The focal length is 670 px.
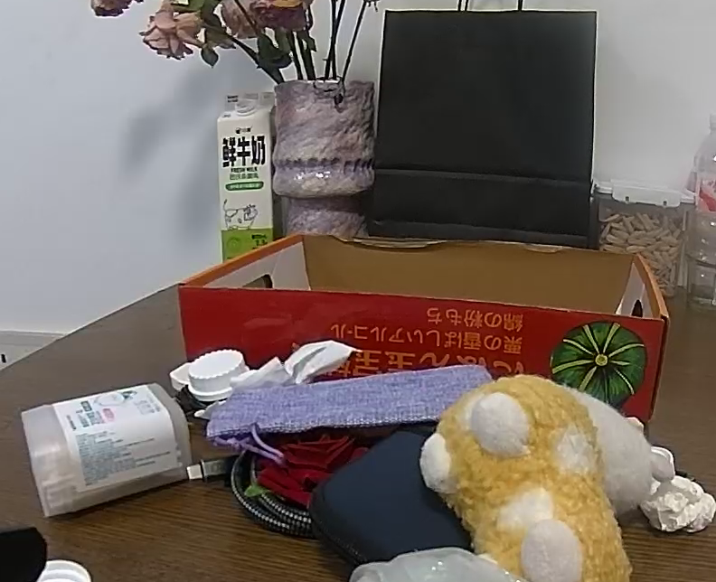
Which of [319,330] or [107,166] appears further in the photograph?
[107,166]

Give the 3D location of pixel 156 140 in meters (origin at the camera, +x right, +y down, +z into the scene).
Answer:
(-0.322, -0.252, 1.036)

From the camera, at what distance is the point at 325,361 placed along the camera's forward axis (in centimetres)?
39.5

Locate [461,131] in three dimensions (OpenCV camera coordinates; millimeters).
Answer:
(114, -188, 761)

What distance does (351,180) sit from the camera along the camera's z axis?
825 mm

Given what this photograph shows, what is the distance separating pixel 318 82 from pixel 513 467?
661 millimetres

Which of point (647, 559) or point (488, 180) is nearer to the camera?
point (647, 559)

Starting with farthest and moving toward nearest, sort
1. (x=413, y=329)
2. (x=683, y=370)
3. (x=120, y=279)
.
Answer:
(x=120, y=279) → (x=683, y=370) → (x=413, y=329)

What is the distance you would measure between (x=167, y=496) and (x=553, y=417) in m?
0.206

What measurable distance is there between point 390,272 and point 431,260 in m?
0.042

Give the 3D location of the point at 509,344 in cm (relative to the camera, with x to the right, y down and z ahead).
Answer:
(9.3, 3.2, 40.9)

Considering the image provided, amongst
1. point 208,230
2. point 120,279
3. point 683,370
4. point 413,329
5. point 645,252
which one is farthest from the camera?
point 120,279

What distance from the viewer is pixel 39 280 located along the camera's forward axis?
1.192 m

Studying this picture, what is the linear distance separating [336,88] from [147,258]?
473 mm

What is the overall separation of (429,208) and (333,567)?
1.888 feet

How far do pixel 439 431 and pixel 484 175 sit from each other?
0.559 meters

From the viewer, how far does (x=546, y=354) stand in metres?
0.404

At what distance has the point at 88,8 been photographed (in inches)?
40.52

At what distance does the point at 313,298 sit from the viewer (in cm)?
43.8

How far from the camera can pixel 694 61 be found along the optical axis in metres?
0.742

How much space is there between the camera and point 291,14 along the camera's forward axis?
28.29 inches

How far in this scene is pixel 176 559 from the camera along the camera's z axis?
273 mm

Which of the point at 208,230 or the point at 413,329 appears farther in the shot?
the point at 208,230
